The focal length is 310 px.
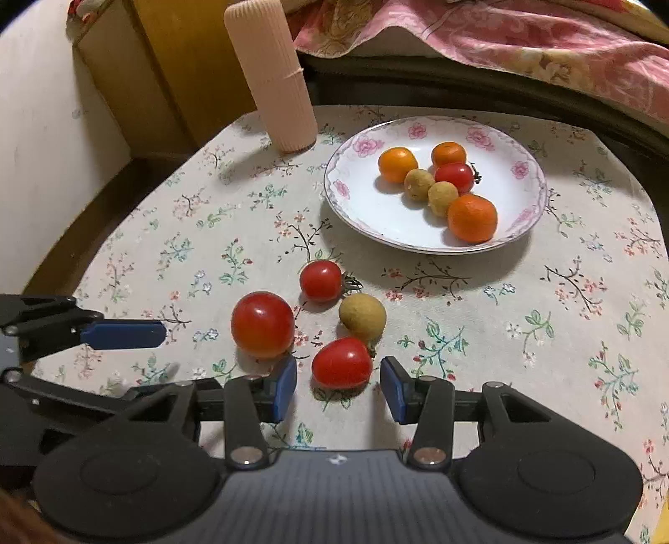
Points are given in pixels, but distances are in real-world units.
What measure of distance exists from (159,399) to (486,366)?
0.169 meters

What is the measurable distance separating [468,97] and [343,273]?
232mm

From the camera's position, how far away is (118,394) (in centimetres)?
20.6

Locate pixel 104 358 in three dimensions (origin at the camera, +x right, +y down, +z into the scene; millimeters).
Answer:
(-219, 63, 228)

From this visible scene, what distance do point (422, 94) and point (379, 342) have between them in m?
0.270

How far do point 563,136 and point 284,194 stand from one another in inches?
11.53

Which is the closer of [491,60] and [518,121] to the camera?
[491,60]

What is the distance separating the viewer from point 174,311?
0.241 m

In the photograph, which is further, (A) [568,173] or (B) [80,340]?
(A) [568,173]

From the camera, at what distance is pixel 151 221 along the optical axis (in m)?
0.319

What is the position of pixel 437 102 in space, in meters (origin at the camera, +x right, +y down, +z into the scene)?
(0.108, -0.205, 0.282)

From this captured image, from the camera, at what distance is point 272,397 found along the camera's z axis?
3.78 inches

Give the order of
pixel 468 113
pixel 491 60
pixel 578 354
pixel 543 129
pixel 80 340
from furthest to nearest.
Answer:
pixel 468 113, pixel 543 129, pixel 491 60, pixel 578 354, pixel 80 340

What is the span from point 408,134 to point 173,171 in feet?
2.589

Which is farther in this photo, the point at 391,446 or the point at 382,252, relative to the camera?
the point at 382,252

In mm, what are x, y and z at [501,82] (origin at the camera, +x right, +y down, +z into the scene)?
(167, -212, 233)

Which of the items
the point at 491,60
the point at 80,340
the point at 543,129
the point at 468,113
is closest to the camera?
the point at 80,340

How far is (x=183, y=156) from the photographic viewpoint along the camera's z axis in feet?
2.303

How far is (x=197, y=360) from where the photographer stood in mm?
212

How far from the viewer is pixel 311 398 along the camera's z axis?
7.19 inches

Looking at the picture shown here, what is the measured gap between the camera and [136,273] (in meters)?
0.277

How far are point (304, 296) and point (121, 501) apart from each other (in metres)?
0.194

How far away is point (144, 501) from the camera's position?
37 millimetres
